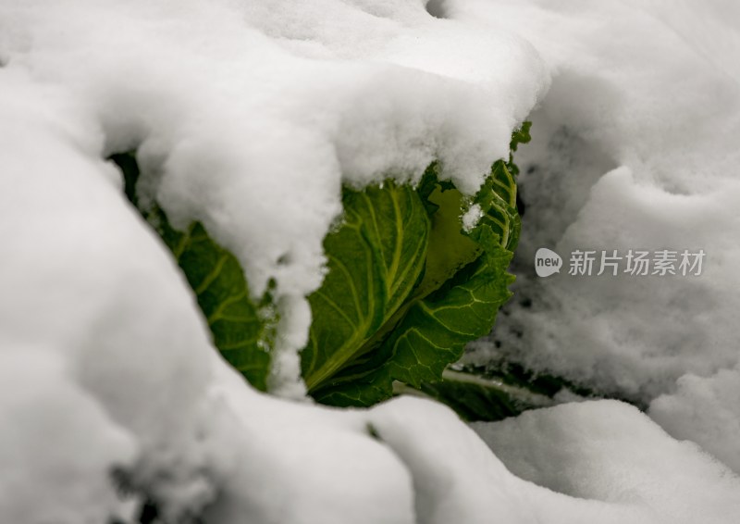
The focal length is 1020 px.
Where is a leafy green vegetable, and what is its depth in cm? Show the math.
Location: (369, 283)
Opposite edges: (203, 305), (506, 265)
Size in the image = √((506 − 203)² + (305 − 265)²) = 306 px
Actual size ≈ 20.0 cm
Depth = focal length × actual size ÷ size in the image = 1020 × 20.0 ÷ 306 = 66.7 cm
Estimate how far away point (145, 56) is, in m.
0.595
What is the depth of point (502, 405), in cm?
83.6
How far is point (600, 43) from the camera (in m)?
0.847
